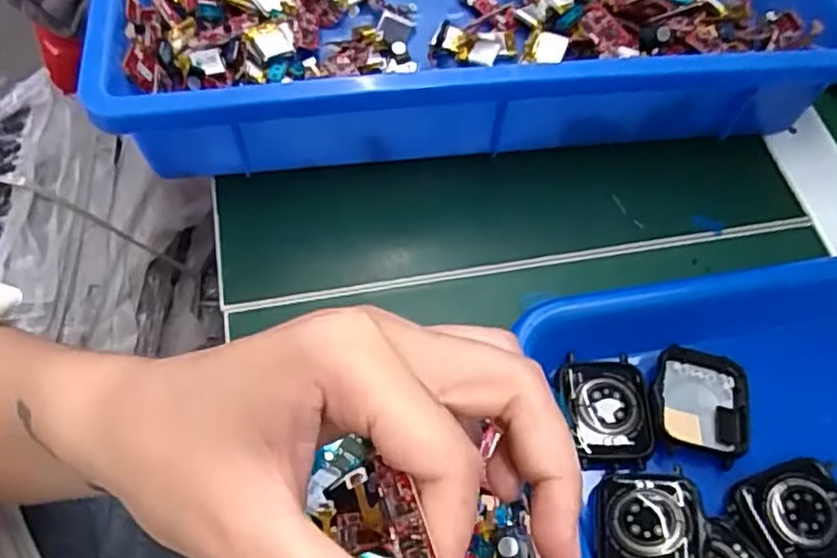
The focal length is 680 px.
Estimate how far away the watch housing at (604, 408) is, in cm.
26.5
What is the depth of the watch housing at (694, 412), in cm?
27.0
